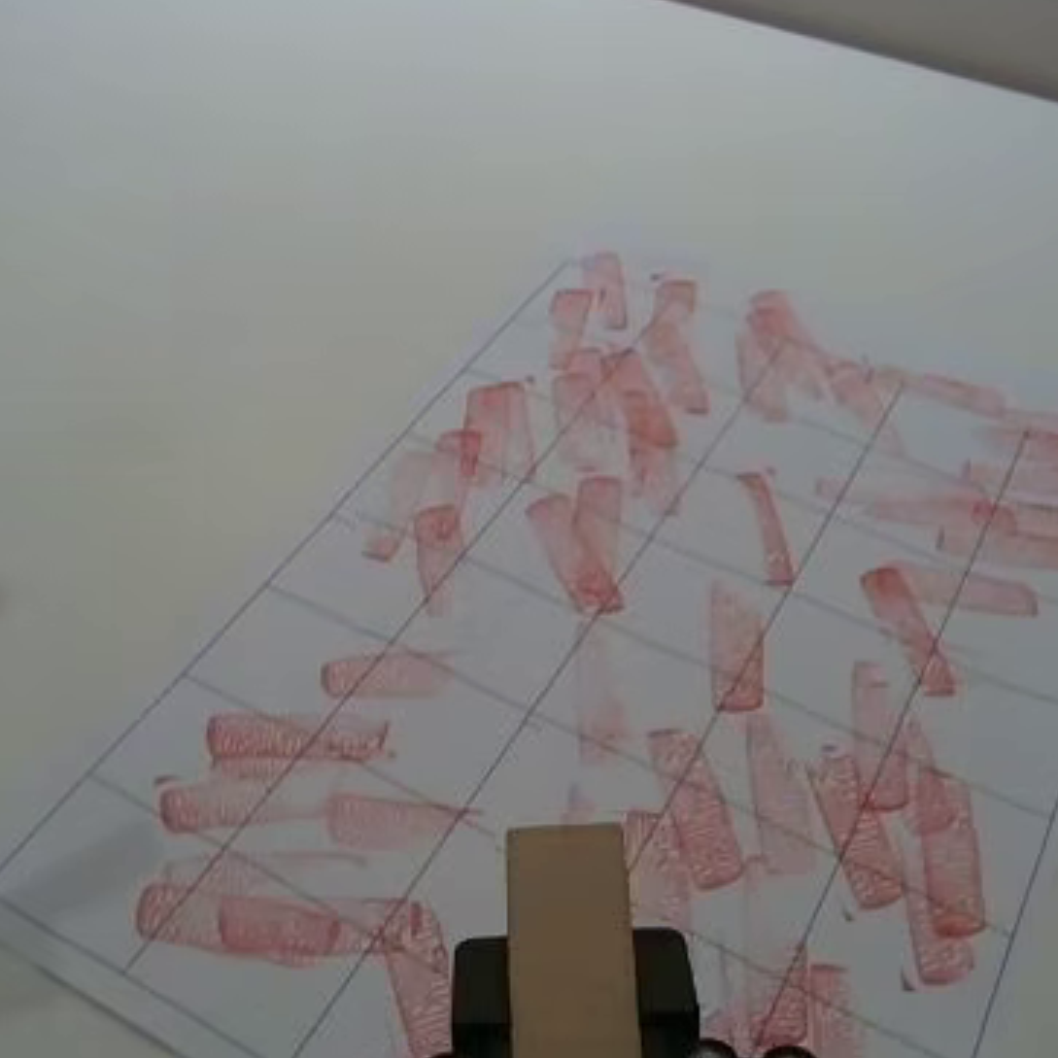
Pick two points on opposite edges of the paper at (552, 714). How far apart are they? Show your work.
Actual span ≈ 20.7 cm
Endpoints: (238, 609), (1033, 877)
Span in the image = √((1033 - 238)² + (877 - 609)²) = 839 px
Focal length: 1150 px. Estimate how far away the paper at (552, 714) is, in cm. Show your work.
Distance from the camera = focal length · actual span / span in the image = 1150 · 20.7 / 839 = 28.4 cm
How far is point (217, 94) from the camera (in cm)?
43.1
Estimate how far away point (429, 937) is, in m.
0.255
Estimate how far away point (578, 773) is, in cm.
27.8
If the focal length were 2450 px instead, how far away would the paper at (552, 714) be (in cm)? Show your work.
Distance from the camera = focal length · actual span / span in the image = 2450 · 20.7 / 839 = 60.4 cm
